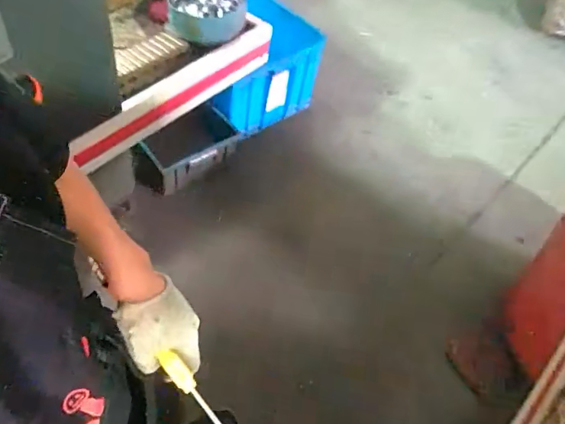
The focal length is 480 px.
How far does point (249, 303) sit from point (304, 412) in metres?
0.36

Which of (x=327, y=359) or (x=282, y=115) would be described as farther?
(x=282, y=115)

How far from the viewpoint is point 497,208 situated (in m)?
1.86

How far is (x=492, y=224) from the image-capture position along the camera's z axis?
6.178 feet

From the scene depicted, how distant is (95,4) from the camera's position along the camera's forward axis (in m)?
0.84

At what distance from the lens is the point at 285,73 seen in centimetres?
182.4

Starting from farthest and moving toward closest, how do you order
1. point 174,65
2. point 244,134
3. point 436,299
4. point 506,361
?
1. point 244,134
2. point 436,299
3. point 506,361
4. point 174,65

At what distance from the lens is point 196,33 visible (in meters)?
1.12

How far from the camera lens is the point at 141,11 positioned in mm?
1364

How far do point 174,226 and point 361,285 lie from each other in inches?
26.82

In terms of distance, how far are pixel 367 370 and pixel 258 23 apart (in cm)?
105.4

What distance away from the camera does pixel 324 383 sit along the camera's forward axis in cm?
149.3

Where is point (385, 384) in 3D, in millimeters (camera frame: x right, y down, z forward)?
(290, 504, 1493)

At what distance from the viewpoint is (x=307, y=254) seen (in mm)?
1740

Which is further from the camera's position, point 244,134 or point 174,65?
point 244,134

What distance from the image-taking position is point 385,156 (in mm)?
2055

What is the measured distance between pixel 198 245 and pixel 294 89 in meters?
0.73

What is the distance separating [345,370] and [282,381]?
194mm

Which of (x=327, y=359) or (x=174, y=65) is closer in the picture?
(x=174, y=65)

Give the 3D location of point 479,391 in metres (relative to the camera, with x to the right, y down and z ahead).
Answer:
(0.526, 0.492, 1.448)

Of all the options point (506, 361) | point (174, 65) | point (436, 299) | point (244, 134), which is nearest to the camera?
point (174, 65)

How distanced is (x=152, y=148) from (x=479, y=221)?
4.015 feet

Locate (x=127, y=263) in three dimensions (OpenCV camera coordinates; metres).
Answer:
(-0.163, 0.054, 0.482)
